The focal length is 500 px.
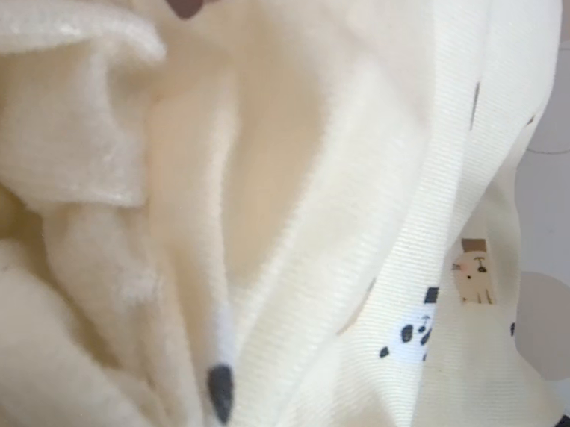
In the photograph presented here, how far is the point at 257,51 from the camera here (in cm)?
9.2

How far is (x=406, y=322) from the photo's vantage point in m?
0.187

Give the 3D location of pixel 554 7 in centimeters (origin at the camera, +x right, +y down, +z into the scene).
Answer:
(11.3, -8.7, 25.3)

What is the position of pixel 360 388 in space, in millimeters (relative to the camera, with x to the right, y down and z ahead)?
(20, 48, 169)

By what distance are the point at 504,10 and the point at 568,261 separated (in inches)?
19.40

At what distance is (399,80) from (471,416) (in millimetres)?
187

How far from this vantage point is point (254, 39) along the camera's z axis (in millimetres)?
91

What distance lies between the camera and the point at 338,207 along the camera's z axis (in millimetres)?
104

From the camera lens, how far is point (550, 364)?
0.658 meters

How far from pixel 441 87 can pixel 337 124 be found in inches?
2.57

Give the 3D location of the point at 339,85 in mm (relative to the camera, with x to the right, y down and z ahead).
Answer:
(9, -22, 96)

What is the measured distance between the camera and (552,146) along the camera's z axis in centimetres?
64.4

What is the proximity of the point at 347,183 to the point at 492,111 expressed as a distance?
0.135m

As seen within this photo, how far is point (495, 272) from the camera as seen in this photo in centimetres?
28.5

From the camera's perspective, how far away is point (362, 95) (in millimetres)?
101

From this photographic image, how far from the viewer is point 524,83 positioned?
244 mm
